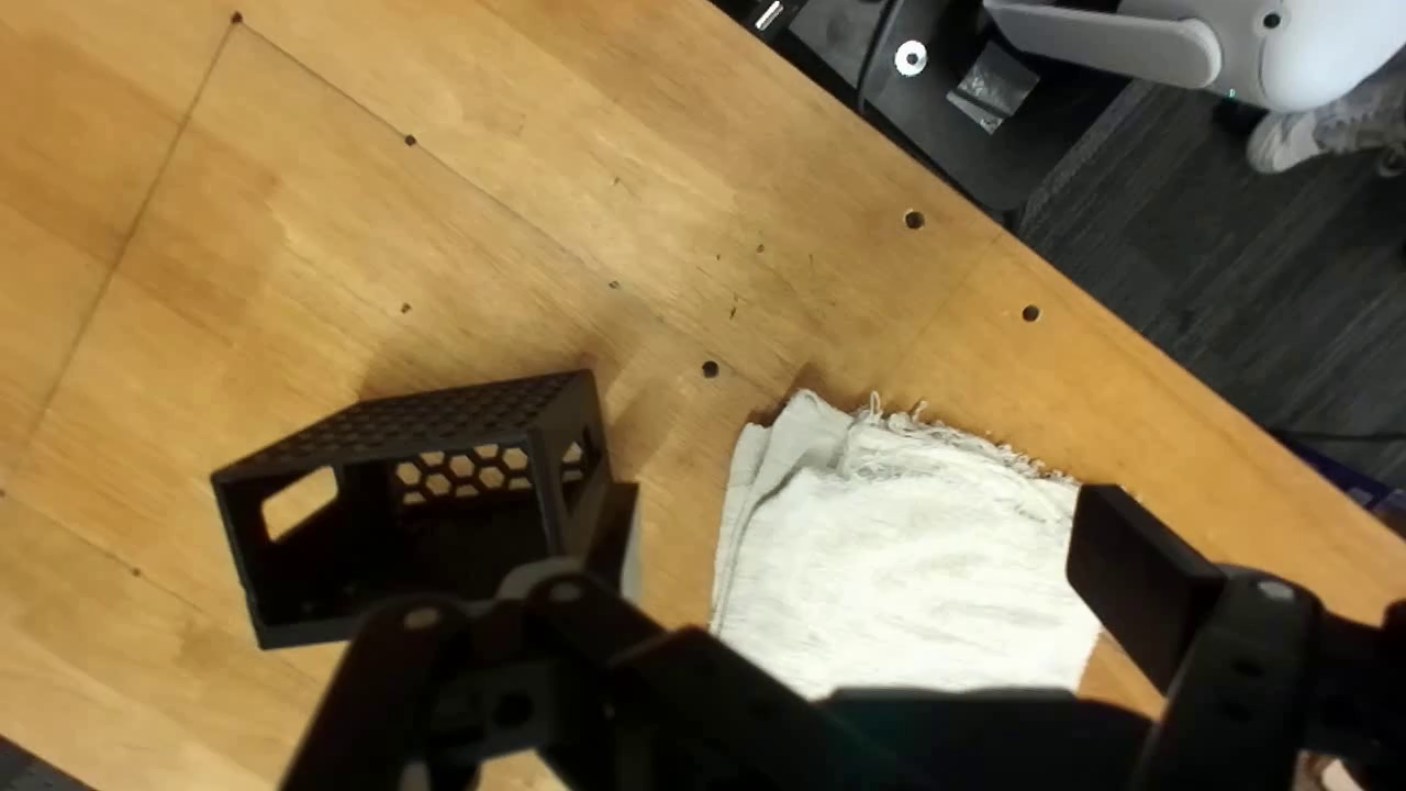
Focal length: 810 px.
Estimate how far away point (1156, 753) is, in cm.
7.6
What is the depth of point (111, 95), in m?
0.419
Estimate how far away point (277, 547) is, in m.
0.349
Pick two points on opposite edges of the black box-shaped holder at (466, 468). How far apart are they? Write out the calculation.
True size: about 17.8 cm
Edge pixels: (233, 554), (605, 449)
Apparent size = sqrt((605 - 233)^2 + (554 - 449)^2) = 387 px
